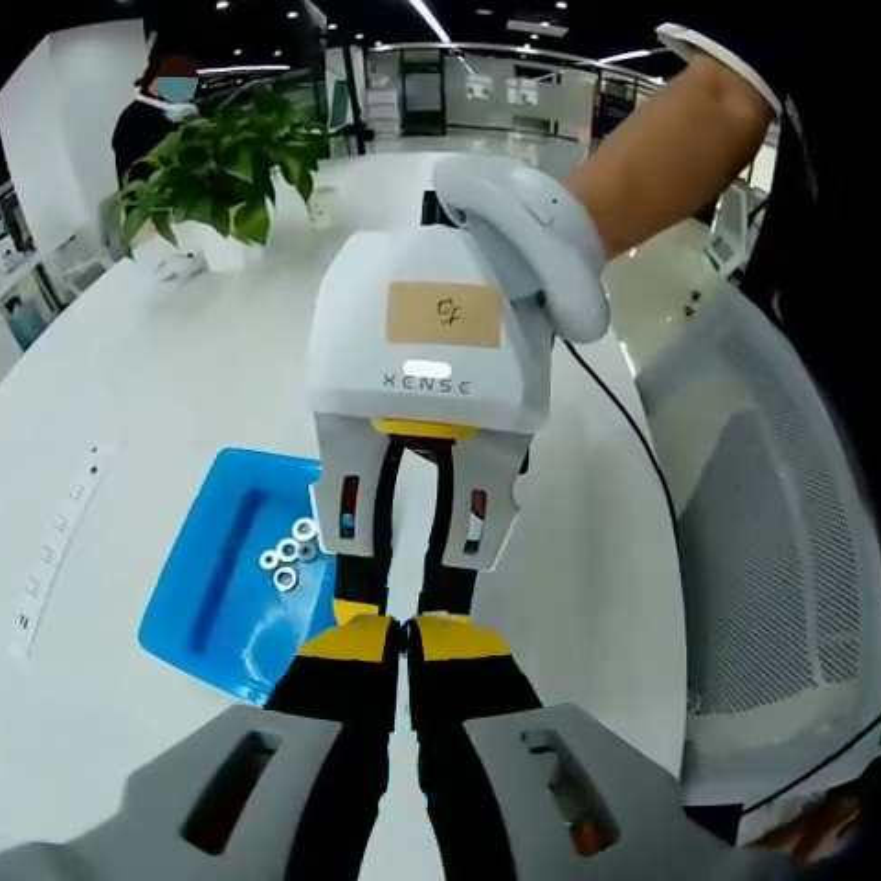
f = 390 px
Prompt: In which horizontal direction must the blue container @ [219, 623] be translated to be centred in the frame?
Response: right

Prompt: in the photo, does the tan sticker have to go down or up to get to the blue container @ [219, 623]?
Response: down

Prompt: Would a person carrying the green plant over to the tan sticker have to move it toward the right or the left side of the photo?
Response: right

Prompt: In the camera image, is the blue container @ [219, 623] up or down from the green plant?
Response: down

